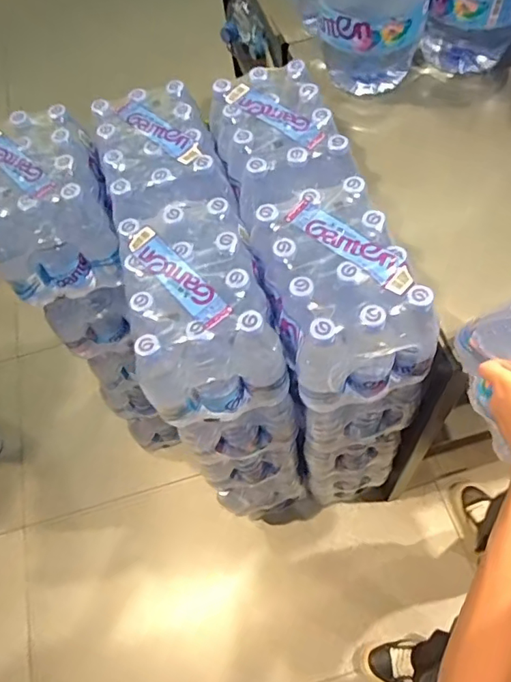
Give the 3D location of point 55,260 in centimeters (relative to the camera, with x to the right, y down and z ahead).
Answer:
(-32.6, -13.1, 83.7)

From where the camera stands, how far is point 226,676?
4.121 feet

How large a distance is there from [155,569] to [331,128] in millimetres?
1193

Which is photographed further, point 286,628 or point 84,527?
point 84,527

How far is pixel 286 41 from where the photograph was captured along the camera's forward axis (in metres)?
1.066

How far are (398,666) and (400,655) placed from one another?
0.074 feet

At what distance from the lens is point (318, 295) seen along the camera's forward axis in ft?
2.103

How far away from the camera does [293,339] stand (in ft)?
2.286

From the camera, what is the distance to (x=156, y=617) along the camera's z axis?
4.362ft

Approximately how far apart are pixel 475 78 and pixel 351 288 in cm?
60.0

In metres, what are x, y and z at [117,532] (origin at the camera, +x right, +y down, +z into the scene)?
(-0.390, 0.542, 1.419)

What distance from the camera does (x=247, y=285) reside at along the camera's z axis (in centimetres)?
66.0

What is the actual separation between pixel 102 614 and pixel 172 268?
1090 millimetres

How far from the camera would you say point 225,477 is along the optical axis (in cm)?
103.1

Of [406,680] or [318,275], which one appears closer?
[318,275]

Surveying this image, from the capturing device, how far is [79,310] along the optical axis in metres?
0.943

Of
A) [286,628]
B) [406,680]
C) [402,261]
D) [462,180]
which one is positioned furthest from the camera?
[286,628]

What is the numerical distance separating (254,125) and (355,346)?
40.9 cm

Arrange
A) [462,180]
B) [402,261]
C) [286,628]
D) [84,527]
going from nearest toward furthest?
[402,261]
[462,180]
[286,628]
[84,527]

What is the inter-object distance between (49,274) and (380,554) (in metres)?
1.064

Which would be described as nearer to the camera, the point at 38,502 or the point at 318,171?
the point at 318,171

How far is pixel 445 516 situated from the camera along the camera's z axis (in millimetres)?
1341

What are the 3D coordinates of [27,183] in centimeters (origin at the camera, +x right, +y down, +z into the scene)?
(-34.3, -23.7, 77.9)
